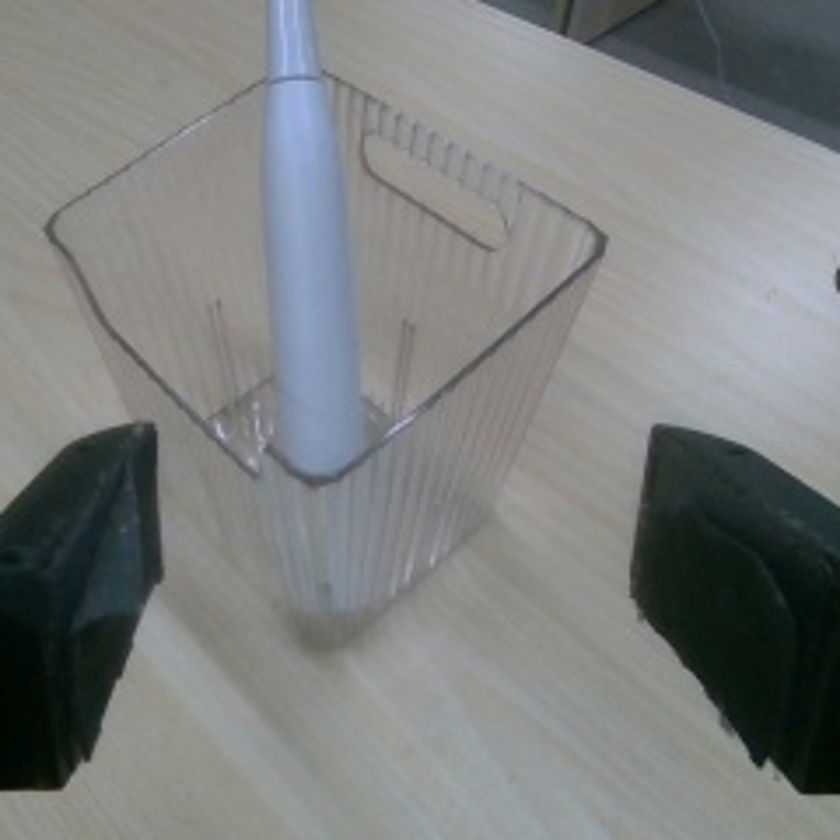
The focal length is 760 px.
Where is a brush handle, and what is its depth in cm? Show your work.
Pixel: (313, 264)
Endpoints: (267, 240), (347, 234)
Span in the image = √((347 − 267)² + (240 − 234)²) = 80 px
Actual span ≈ 2.2 cm
Depth = focal length × actual span ÷ span in the image = 760 × 2.2 ÷ 80 = 20.9 cm
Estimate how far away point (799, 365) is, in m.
0.30
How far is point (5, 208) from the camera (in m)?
0.36
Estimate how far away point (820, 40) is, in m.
1.58
